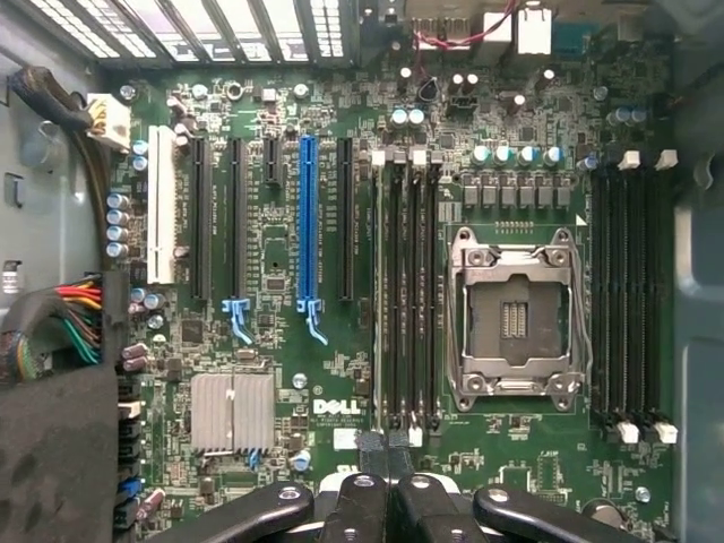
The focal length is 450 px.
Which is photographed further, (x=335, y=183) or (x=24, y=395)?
(x=335, y=183)

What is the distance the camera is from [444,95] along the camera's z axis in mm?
257

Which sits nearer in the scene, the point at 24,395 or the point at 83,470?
the point at 24,395

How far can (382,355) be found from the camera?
0.833 feet

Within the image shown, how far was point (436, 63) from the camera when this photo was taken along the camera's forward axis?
256 mm

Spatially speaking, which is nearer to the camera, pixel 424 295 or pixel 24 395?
pixel 24 395

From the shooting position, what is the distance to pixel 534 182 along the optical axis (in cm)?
25.6

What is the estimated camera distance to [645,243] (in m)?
0.25

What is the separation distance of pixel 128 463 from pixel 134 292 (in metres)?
0.10

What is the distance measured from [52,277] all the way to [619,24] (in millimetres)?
322

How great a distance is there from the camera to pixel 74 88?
9.42 inches

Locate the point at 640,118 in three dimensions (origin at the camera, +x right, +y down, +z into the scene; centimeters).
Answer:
(15.8, -9.0, 24.9)

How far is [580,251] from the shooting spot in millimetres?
256

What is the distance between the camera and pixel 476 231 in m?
0.26

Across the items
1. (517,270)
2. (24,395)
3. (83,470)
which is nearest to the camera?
(24,395)

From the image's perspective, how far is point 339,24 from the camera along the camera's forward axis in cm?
21.3

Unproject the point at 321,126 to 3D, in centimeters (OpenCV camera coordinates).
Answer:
(-2.3, -8.7, 25.8)

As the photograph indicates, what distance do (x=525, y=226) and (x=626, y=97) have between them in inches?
3.80

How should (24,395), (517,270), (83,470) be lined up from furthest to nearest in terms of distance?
(517,270) > (83,470) > (24,395)

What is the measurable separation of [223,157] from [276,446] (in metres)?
0.17

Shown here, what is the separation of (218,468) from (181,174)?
0.17 metres

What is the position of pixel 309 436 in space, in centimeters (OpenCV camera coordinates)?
(-3.0, 9.2, 25.6)

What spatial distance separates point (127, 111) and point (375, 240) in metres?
0.16
